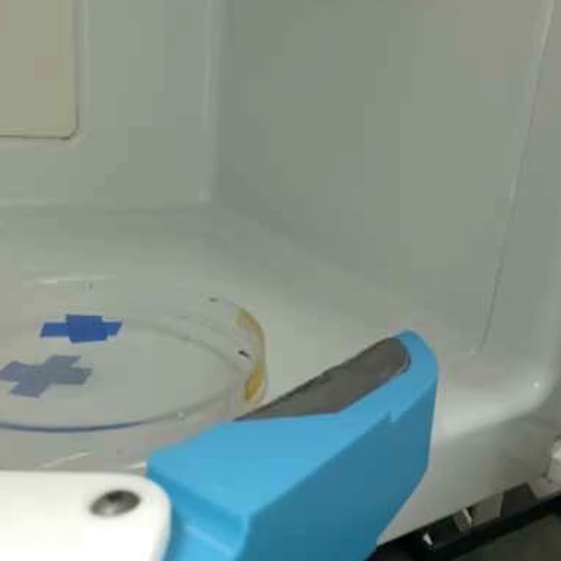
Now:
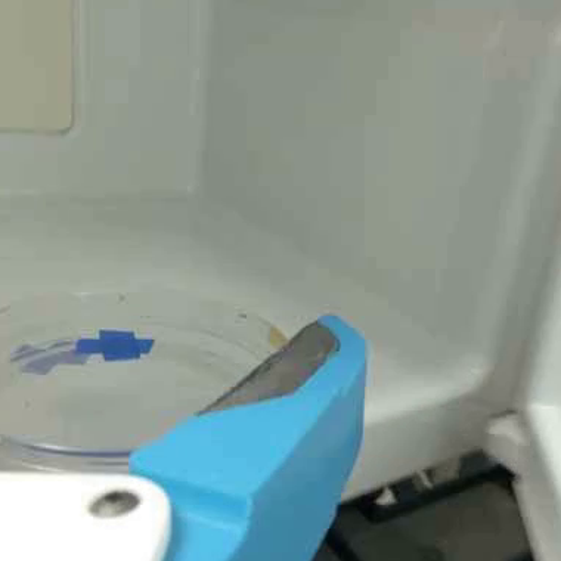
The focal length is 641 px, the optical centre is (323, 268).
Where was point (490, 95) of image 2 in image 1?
[545, 65]
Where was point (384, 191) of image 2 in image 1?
[418, 184]
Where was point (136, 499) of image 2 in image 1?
on the gripper
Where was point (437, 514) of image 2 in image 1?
[495, 555]
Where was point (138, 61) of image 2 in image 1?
[144, 60]
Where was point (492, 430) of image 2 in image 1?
[557, 454]
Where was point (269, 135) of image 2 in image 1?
[286, 133]
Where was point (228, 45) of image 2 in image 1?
[240, 41]
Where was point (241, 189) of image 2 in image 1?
[256, 194]
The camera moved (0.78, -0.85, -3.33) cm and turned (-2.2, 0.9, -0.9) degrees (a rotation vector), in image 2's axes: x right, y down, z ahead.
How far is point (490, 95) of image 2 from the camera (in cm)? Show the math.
Match in image 1: (545, 65)
Lens distortion: small
Without the rotation = (545, 65) rotated by (2.2, -0.9, 0.9) degrees = (540, 42)
Disparity in y = 42 − 95 = -53 px
Pixels from centre = 42 − 268 = -226 px
Depth = (focal length × move down − pixels from centre × move ahead) / disparity = (641 × (-0.85) − (-226) × (-3.33)) / (-53) = (-544.85 − 752.58) / (-53) = -1297.43 / (-53) = 24.5 cm
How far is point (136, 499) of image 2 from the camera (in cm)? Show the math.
Match in image 1: it moves with the camera, so can't triangulate
Estimated depth ≈ 6.8 cm
